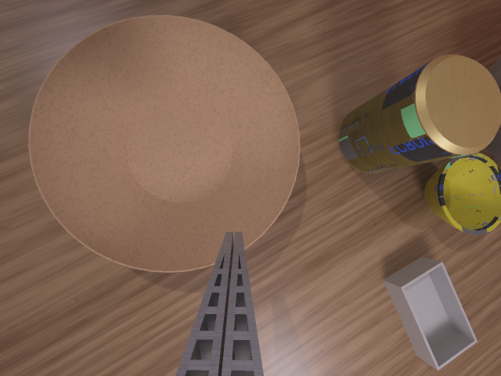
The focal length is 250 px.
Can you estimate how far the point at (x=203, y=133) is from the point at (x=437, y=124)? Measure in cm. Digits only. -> 18.8
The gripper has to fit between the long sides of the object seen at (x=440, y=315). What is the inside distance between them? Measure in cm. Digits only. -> 5.0
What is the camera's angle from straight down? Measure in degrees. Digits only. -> 11
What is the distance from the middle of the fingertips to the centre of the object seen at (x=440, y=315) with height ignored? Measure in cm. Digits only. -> 24.2
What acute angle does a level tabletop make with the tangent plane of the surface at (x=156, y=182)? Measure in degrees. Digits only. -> 0
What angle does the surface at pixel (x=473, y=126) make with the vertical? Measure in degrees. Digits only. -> 90
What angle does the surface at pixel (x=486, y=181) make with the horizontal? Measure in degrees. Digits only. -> 64
